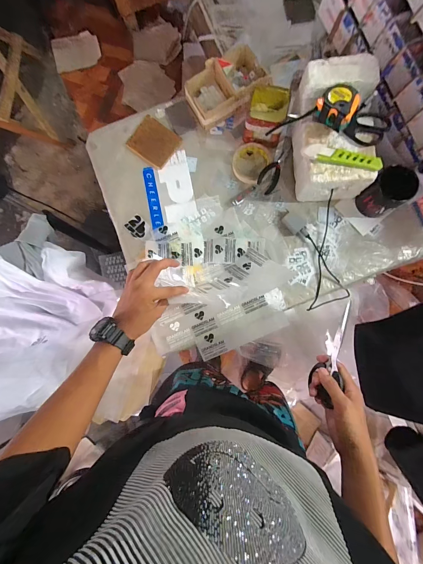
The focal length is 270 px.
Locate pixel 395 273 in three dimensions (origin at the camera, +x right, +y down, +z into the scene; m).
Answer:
(0.965, -0.047, 1.400)

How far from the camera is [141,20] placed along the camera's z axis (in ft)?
4.95

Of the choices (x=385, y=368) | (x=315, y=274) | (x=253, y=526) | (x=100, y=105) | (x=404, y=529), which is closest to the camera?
(x=253, y=526)

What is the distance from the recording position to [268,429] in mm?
549

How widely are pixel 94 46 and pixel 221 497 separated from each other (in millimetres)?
2099

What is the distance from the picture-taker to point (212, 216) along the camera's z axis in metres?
0.66

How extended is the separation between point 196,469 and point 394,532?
1536 millimetres

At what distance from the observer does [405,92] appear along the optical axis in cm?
54.8

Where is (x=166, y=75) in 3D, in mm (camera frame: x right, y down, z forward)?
(-258, -1189, 1532)

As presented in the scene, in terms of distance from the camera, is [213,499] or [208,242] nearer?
[213,499]

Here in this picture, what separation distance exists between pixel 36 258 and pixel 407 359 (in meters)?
0.85

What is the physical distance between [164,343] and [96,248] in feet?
2.84

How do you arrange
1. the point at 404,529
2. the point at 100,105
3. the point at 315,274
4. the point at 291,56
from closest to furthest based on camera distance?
1. the point at 315,274
2. the point at 291,56
3. the point at 404,529
4. the point at 100,105

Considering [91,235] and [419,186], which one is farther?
[91,235]

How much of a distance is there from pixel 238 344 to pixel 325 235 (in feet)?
1.08

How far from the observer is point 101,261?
1.33 meters

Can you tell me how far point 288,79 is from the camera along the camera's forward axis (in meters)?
0.68

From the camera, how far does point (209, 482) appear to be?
9.22 inches

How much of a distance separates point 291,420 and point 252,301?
0.29 metres

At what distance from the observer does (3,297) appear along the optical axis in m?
0.68

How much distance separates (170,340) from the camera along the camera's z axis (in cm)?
61.8

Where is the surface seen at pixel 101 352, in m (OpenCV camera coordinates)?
(-0.161, 0.104, 0.391)
